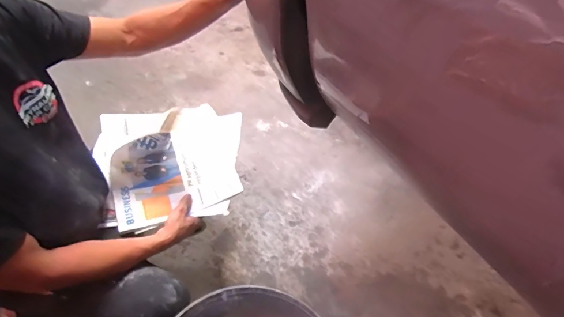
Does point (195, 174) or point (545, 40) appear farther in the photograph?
point (195, 174)

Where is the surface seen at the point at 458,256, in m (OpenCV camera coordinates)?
(0.487, 0.271, 1.000)

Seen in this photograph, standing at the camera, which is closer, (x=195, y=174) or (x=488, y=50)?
(x=488, y=50)

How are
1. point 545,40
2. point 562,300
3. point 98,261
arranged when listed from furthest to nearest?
point 98,261 > point 562,300 > point 545,40

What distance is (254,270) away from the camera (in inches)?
39.13

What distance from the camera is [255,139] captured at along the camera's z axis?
1.402 meters

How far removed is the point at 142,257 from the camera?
0.680 meters

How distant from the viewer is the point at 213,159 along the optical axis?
87.7 centimetres

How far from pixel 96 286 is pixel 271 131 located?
92.4 centimetres

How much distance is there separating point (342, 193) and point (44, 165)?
87.6 centimetres

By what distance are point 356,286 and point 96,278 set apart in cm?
64.3

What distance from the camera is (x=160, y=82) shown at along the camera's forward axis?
6.040 ft

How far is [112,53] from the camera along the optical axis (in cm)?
68.5

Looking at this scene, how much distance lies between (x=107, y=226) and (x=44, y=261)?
207 millimetres

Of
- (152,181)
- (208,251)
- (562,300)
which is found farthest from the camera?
(208,251)

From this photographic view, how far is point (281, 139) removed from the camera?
4.621ft

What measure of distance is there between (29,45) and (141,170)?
1.121 ft

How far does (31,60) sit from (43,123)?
117 mm

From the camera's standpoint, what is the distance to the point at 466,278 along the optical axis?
0.961 metres

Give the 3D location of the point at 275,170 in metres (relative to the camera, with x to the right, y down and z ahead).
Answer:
(-0.025, 0.043, 1.280)

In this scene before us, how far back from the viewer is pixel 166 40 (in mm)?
680

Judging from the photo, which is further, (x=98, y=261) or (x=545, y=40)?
(x=98, y=261)

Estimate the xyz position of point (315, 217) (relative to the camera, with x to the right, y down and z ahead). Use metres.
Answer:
(0.107, 0.188, 1.129)
